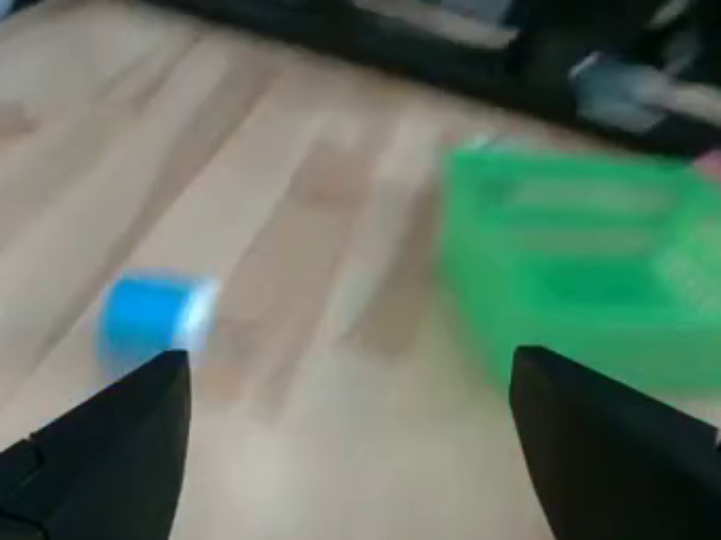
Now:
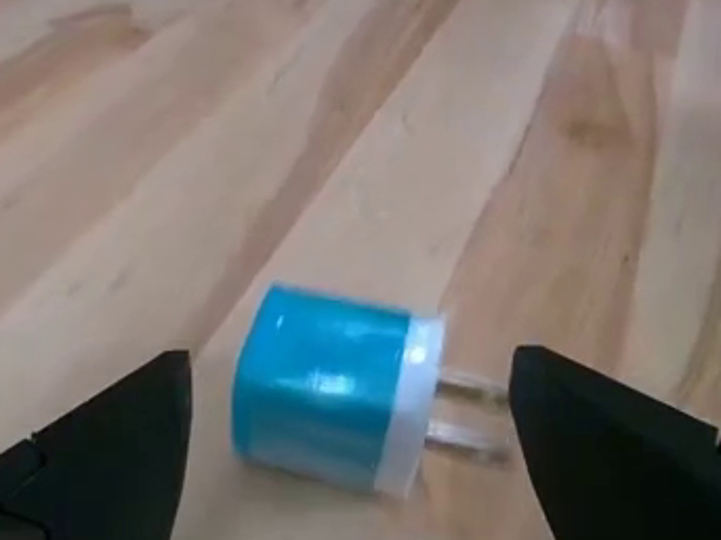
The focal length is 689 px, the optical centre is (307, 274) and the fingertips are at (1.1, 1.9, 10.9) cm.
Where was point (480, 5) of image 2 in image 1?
[261, 122]
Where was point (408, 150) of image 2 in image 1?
[209, 208]
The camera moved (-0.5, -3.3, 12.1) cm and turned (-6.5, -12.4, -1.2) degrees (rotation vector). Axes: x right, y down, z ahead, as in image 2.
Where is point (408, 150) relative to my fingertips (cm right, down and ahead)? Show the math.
Match in image 1: (209, 208)
Lens distortion: small
Without the rotation = (209, 208) rotated by (6.5, 12.4, 1.2) degrees = (361, 128)
Disparity in x = 361 - 408 = -47 px
Pixels from centre = 361 - 307 = 54 px
Depth = (focal length * move right - pixels from centre * move ahead) / disparity = (689 * (-0.5) - 54 * 12.1) / (-47) = (-344.5 - 653.4) / (-47) = -997.9 / (-47) = 21.2 cm
Right of the camera = (x - centre x) * depth / focal length = (408 - 307) * 21.2 / 689 = 3.1 cm
Down from the camera = (y - centre y) * depth / focal length = (150 - 274) * 21.2 / 689 = -3.8 cm
Offset = (right, down, depth) - fingertips = (3.1, -3.8, 21.2) - (1.1, 1.9, 10.9) = (2.0, -5.7, 10.3) cm
Would the fingertips close on that exact spot? no
